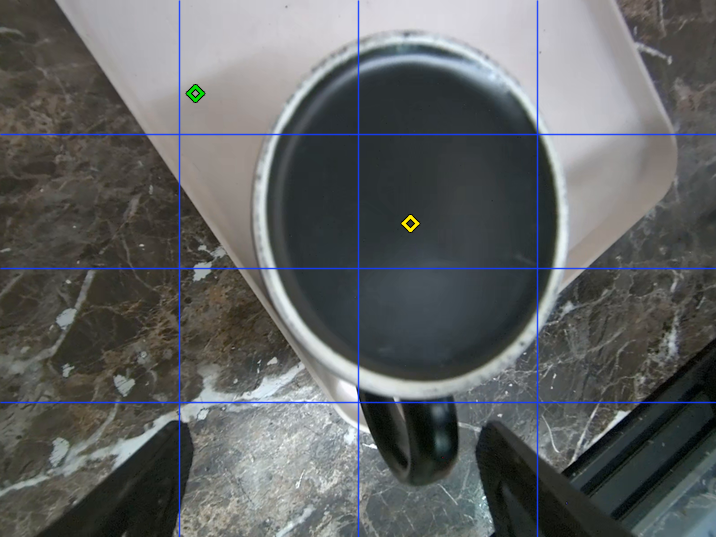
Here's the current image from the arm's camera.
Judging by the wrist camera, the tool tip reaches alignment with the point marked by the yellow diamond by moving up.
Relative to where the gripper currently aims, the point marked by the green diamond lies 7 centimetres to the left and 9 centimetres up.
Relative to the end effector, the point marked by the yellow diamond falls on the right.
